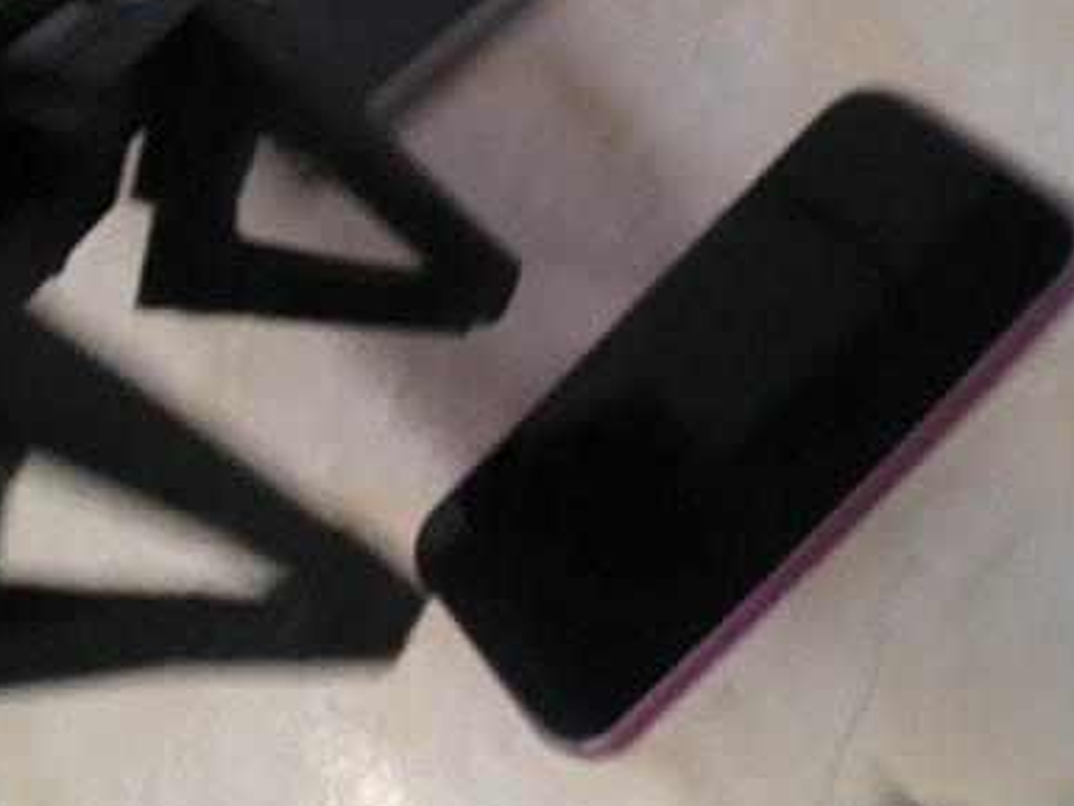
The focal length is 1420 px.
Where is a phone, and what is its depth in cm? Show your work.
Location: (796, 361)
Opposite edges: (494, 671), (991, 158)
Span in the image = sqrt((991 - 494)^2 + (671 - 158)^2) = 714 px
Actual span: about 14.6 cm
Depth = focal length * actual span / span in the image = 1420 * 14.6 / 714 = 29.0 cm
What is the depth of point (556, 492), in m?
0.300
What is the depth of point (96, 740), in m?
0.343
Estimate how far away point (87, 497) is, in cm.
38.4
